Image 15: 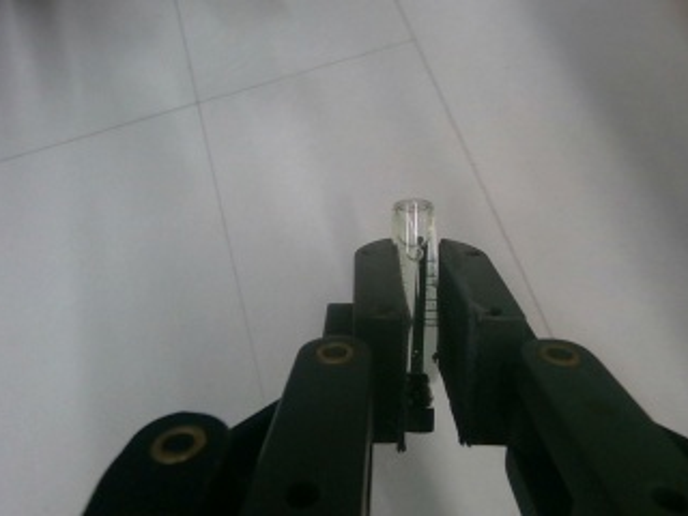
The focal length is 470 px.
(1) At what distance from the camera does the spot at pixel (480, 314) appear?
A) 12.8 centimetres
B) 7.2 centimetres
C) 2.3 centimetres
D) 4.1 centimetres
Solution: B) 7.2 centimetres
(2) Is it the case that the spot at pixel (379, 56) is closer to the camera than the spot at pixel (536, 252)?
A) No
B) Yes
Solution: A) No
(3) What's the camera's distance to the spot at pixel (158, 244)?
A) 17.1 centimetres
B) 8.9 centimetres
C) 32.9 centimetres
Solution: A) 17.1 centimetres
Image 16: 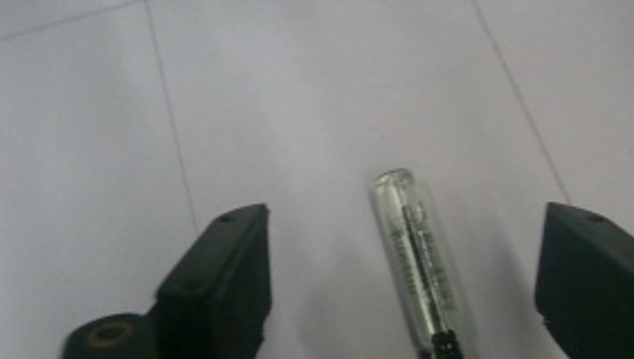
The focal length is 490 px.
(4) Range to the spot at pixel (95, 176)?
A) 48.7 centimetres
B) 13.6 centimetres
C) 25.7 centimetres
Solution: B) 13.6 centimetres
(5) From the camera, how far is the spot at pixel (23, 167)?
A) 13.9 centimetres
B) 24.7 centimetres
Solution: A) 13.9 centimetres
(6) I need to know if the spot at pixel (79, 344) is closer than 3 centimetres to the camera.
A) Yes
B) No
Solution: B) No
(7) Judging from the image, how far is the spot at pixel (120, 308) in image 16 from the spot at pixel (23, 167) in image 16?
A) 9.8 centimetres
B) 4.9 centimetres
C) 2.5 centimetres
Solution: B) 4.9 centimetres
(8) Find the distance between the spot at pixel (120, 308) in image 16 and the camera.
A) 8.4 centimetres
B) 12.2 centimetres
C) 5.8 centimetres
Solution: B) 12.2 centimetres
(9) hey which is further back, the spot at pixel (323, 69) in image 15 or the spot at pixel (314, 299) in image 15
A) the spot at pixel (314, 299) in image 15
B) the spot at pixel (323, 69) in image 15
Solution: B) the spot at pixel (323, 69) in image 15
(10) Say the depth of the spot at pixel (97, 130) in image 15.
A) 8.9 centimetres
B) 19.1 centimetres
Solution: B) 19.1 centimetres
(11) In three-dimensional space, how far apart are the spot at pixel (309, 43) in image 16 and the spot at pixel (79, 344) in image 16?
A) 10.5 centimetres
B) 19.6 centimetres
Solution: A) 10.5 centimetres
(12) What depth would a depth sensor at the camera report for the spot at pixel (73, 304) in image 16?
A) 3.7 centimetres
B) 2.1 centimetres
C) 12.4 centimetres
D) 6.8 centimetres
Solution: C) 12.4 centimetres
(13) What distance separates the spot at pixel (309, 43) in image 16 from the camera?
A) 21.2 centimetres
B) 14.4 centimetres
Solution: B) 14.4 centimetres
